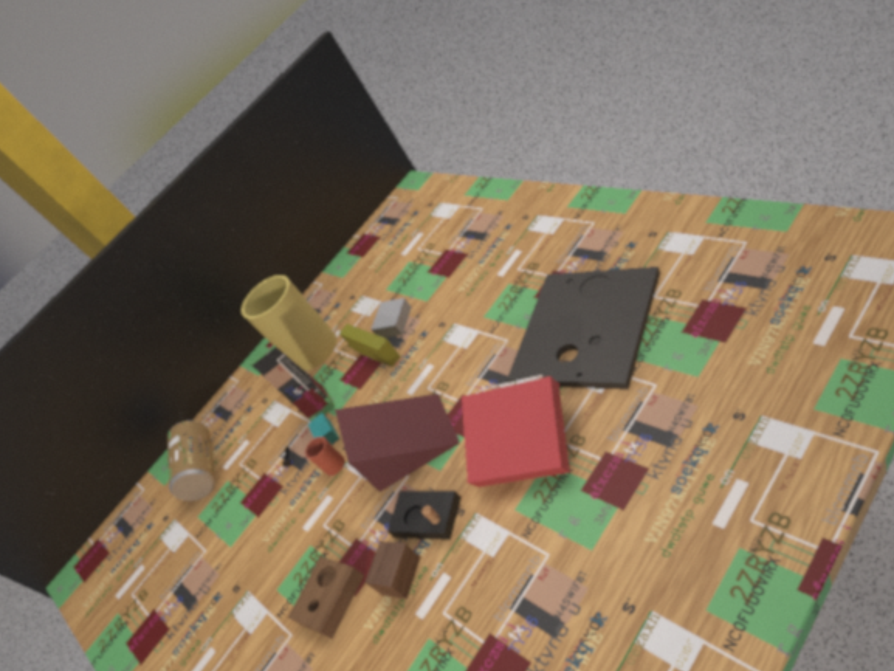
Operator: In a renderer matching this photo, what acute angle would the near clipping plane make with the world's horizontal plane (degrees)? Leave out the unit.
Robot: 51
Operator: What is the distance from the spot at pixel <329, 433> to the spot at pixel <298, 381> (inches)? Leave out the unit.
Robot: 3
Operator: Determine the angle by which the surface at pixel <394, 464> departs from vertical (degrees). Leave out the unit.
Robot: 1
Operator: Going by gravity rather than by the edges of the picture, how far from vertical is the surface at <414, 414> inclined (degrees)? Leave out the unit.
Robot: 59
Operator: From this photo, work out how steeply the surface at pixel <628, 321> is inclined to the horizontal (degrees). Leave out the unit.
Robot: 0
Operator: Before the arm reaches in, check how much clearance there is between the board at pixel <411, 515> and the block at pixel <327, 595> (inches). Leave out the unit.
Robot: 2
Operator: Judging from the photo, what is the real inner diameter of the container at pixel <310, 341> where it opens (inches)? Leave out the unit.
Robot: 3
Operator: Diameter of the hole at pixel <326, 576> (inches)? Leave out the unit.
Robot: 1
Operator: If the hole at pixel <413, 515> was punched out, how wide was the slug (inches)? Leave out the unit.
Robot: 1
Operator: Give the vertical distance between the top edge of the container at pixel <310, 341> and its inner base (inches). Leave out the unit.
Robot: 5
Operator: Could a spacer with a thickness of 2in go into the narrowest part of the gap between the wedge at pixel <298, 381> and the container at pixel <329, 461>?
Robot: Yes
